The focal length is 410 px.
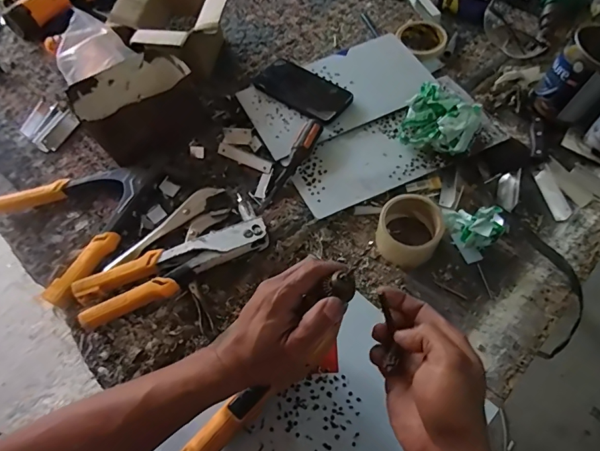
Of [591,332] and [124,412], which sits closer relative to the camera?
[124,412]

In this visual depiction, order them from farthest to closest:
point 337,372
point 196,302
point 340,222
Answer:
1. point 340,222
2. point 196,302
3. point 337,372

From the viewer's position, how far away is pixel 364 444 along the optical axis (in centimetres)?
43.6

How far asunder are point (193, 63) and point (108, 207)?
30.0 cm

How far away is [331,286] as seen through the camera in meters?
0.343

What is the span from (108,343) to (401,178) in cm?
45.4

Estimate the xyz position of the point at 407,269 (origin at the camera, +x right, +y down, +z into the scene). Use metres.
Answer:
(0.147, 0.061, 0.552)

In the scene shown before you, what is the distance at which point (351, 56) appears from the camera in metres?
0.770

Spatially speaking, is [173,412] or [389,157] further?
[389,157]

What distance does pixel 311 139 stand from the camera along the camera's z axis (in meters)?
0.638

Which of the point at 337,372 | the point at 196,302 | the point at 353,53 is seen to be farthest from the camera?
the point at 353,53

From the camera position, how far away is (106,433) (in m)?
0.318

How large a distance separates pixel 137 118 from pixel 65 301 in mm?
281

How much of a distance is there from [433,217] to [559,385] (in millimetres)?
1227

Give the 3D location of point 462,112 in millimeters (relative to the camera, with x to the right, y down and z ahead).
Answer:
(240, -165, 604)

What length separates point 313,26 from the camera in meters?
0.864

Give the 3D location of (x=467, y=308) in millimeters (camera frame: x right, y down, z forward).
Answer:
(219, 108, 520)

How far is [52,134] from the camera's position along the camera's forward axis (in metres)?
0.707

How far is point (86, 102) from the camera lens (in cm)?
66.7

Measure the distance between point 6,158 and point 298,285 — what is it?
0.609m

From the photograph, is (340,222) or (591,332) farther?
(591,332)

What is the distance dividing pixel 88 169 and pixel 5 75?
0.320m

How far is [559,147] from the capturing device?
66.1cm
